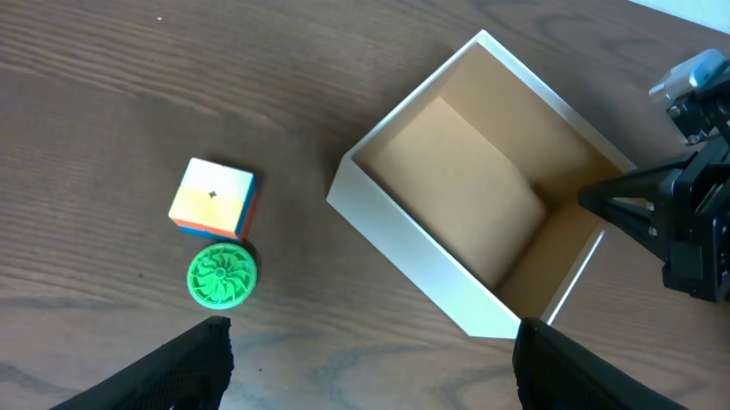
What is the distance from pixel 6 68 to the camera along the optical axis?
0.323m

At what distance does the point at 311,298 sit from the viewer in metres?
0.324

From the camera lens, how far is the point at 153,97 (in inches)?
13.60

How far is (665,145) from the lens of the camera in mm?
482

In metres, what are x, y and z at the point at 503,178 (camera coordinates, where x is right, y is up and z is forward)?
(0.148, 0.030, 0.405)

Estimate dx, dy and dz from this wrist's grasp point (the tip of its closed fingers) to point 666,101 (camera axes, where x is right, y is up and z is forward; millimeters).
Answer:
(170, 92, 112)

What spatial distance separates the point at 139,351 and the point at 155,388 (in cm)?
27.0

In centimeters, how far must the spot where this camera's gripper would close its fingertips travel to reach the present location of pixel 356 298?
24.3

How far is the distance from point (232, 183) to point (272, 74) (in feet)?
0.498

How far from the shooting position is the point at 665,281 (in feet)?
0.778

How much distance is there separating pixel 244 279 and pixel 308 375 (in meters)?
0.096

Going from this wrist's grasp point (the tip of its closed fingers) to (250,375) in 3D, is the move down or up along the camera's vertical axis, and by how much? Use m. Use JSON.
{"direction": "down", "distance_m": 0.103}

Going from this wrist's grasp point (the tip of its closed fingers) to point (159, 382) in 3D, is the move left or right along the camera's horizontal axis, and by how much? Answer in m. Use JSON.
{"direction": "left", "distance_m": 0.037}

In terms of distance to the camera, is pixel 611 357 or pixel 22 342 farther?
pixel 611 357

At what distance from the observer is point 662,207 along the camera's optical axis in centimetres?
23.3

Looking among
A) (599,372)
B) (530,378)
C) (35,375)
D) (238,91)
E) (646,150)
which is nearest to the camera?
(599,372)

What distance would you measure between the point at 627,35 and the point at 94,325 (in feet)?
2.366

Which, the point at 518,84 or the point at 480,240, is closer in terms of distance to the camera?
the point at 518,84

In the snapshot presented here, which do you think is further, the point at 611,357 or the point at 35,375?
the point at 611,357

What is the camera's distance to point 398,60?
423 mm

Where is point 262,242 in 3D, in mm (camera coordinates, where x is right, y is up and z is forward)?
(-93, -33, 328)

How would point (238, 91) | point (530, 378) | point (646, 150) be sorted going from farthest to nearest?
point (646, 150) > point (238, 91) > point (530, 378)

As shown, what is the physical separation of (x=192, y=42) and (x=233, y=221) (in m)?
0.214

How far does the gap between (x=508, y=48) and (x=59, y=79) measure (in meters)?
0.485

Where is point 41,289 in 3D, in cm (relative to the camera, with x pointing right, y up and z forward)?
(-25.0, -6.5, 28.0)

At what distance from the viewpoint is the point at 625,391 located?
0.059 m

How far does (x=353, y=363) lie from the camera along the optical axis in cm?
31.5
